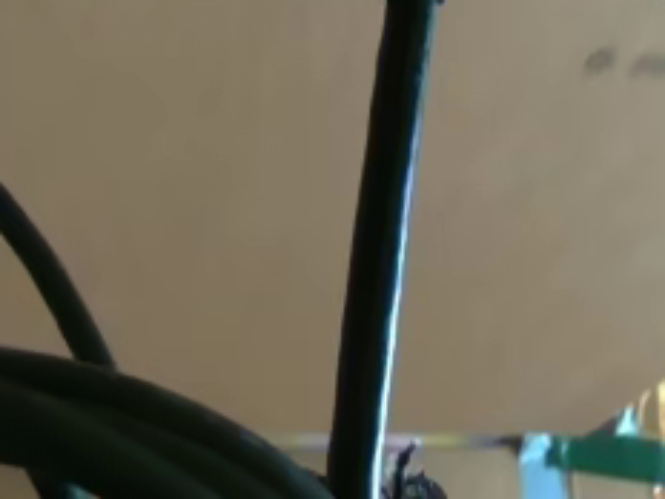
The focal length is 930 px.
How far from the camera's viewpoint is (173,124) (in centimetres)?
37.8

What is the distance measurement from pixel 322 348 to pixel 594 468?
473 millimetres

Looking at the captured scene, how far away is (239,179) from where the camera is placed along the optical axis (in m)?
0.422

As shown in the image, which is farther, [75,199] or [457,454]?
[457,454]

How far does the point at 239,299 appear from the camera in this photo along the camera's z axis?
563 millimetres

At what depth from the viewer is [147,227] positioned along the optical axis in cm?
46.6

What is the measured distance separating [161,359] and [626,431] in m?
0.574

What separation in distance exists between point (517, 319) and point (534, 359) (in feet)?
0.326

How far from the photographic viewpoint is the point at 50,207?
44.1cm

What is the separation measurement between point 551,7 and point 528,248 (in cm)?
21.3

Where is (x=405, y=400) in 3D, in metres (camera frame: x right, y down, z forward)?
(0.063, 0.126, 0.796)

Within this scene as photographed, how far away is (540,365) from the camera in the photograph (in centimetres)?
72.0

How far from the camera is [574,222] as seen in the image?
18.89 inches

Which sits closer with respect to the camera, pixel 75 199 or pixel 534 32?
pixel 534 32

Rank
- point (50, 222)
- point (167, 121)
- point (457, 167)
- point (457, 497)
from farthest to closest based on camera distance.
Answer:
point (457, 497) → point (50, 222) → point (457, 167) → point (167, 121)

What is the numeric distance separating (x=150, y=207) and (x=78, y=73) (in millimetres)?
114

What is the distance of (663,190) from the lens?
449 mm

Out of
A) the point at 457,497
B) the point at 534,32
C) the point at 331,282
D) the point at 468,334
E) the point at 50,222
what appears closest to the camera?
the point at 534,32

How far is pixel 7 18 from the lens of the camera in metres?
0.310

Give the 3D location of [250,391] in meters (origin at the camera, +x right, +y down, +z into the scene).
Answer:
(-0.065, 0.113, 0.766)

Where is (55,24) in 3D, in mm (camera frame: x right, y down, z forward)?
(-93, -76, 313)

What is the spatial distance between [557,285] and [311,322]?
159 millimetres

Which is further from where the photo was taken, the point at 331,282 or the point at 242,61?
the point at 331,282
